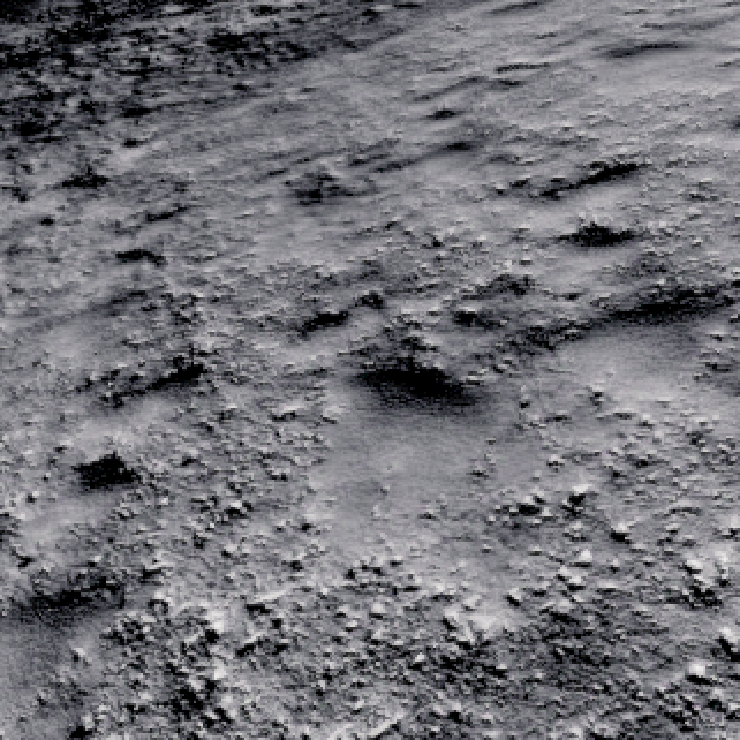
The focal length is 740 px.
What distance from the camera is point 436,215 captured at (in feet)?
22.8

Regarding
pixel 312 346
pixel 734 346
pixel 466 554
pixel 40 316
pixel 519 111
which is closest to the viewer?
pixel 466 554

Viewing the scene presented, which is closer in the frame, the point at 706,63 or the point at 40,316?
the point at 706,63

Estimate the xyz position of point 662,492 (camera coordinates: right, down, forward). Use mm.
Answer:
(1479, 613, 3550)

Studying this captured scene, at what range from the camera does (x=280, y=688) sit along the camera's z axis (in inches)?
144

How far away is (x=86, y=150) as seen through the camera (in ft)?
46.5

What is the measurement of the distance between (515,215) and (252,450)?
9.94 ft

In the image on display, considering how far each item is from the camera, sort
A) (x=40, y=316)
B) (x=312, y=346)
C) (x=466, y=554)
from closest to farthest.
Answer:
(x=466, y=554) < (x=312, y=346) < (x=40, y=316)

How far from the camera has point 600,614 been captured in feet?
10.5

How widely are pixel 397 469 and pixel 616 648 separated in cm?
178

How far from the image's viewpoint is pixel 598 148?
672cm

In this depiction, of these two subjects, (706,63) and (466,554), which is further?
(706,63)

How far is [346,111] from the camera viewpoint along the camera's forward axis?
34.7 ft

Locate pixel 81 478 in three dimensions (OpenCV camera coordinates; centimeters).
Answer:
(-209, 80, 584)

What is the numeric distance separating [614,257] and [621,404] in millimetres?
1596

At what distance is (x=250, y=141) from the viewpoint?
11132 millimetres

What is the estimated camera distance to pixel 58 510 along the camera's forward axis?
222 inches

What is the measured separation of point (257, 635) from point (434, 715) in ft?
3.79

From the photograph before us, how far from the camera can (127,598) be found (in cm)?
461

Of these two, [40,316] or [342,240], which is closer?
[342,240]

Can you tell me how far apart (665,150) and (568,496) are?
3.89 m

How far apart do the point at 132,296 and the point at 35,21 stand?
76.5 feet

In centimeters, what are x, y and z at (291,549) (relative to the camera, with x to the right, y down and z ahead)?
(-42, 103, 435)
